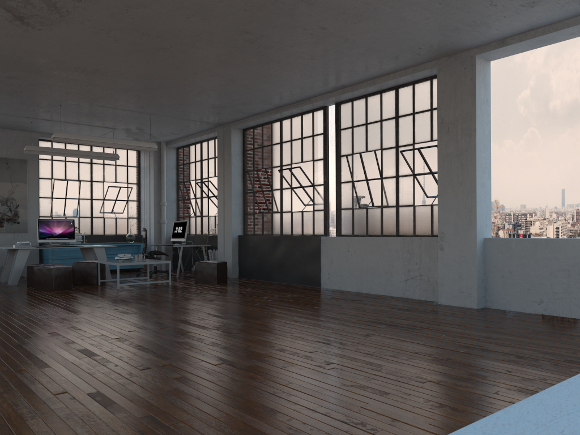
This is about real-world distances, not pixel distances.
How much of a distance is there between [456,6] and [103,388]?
477 centimetres

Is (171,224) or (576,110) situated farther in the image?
(576,110)

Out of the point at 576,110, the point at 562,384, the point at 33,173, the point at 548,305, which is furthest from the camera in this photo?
the point at 576,110

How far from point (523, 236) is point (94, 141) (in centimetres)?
3090

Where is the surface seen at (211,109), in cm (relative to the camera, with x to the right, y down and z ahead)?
(-146, -228, 938)

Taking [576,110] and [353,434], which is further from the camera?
[576,110]

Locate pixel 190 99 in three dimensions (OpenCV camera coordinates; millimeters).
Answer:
(-1718, -2273, 8677)

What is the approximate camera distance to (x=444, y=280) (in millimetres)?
6623

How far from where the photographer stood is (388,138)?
7.75 m

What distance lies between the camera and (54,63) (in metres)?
6.78

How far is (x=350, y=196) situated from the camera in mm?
8372

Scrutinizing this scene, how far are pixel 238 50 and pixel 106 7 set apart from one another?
173 centimetres

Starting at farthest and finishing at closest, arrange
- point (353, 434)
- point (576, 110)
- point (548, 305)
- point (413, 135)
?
point (576, 110), point (413, 135), point (548, 305), point (353, 434)

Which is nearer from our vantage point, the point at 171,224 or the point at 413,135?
the point at 413,135

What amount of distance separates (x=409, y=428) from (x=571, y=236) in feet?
106

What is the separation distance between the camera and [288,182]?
31.1 ft

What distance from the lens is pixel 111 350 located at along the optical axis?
13.7ft

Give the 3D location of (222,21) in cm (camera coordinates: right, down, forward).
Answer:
(-73, -228, 545)

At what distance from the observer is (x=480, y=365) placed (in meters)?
3.66

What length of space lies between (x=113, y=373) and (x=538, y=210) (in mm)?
33881

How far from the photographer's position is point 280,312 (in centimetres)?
604

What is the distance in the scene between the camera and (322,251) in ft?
28.5

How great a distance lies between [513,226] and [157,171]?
91.9 feet
